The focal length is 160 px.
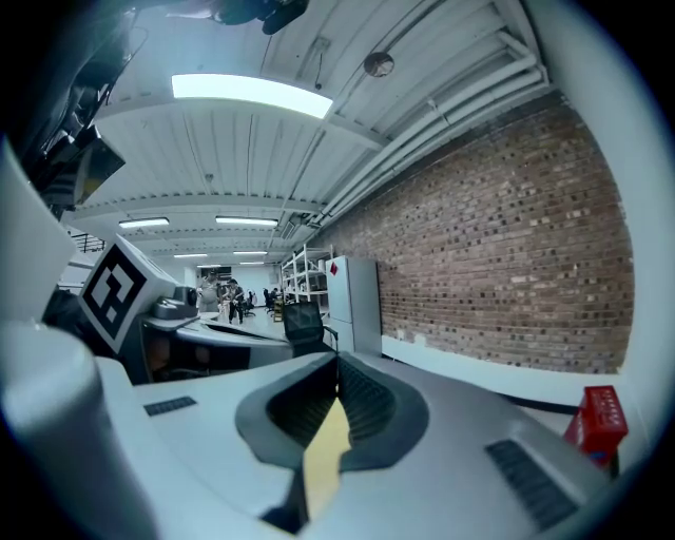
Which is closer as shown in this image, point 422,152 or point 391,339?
point 422,152

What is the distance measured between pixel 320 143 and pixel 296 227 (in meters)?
2.08

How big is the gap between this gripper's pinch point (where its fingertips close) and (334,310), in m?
2.07

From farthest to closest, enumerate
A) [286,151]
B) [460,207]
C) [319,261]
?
1. [319,261]
2. [286,151]
3. [460,207]

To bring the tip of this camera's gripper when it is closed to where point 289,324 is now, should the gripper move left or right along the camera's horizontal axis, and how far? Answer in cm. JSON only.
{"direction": "left", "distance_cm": 56.5}

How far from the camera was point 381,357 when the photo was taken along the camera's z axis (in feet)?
6.96

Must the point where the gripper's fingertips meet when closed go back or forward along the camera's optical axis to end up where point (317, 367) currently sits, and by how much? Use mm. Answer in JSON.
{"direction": "back", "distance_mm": 23}

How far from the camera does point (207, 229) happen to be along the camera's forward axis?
10.921 ft

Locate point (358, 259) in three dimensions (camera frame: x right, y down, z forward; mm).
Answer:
(229, -151, 1997)

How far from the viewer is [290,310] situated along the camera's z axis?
178.7cm

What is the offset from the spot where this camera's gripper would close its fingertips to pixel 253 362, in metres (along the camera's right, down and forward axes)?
(-0.070, 0.028, 0.015)

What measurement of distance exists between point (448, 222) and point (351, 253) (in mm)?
1677

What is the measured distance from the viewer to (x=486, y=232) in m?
1.03

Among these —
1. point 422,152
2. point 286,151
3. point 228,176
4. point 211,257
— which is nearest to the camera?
point 422,152

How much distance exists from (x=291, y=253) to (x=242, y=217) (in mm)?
2187

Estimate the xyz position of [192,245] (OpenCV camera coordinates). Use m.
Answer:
(-4.295, -0.780, 3.636)

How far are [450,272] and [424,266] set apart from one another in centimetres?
30.2

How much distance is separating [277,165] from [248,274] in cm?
404.1

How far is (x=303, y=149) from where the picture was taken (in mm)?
1654

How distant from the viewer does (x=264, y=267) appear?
5136 mm

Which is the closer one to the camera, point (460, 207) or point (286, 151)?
point (460, 207)

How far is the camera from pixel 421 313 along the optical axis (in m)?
1.64

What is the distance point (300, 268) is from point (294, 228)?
3.710 ft

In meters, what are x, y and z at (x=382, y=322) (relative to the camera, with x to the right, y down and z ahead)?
(0.605, 0.719, 2.179)

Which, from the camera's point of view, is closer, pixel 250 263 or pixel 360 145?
pixel 360 145

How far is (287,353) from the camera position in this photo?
0.15 metres

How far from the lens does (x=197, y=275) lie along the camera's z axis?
13.717 ft
